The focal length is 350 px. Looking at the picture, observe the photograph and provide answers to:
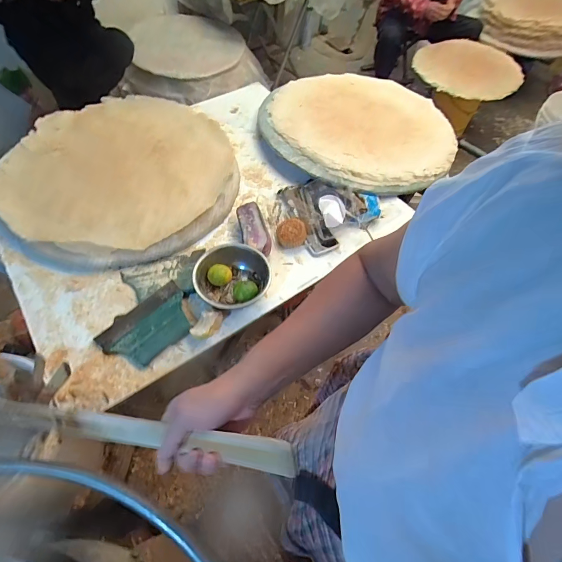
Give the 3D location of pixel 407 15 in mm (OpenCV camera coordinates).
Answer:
(724, -1520, 1981)

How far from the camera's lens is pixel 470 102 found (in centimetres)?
195.0

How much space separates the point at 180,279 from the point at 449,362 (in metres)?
0.685

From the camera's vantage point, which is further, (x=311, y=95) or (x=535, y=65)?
(x=535, y=65)

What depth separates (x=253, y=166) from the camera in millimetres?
1036

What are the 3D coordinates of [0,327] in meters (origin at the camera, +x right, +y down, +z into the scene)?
(-1.161, 0.192, 1.429)

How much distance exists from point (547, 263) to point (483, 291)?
0.033 meters

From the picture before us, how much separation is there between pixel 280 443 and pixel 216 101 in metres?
1.154

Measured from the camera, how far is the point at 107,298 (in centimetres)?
77.6

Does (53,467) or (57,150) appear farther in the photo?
(57,150)

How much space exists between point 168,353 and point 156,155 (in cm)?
62.1

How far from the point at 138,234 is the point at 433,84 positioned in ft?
5.706

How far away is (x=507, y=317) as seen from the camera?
0.617 ft

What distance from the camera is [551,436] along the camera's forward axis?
146mm

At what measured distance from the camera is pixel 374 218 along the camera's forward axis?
2.999 feet

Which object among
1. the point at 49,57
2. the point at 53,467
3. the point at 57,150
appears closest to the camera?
the point at 53,467

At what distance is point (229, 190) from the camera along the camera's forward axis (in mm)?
935

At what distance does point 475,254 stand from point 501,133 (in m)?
2.630

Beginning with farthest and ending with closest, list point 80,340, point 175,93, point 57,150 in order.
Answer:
point 175,93
point 57,150
point 80,340

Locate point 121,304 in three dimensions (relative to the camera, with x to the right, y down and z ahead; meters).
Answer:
(-0.353, 0.053, 0.766)

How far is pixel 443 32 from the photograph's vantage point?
2.125m

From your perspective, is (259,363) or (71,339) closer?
(259,363)

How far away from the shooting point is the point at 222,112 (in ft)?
3.789
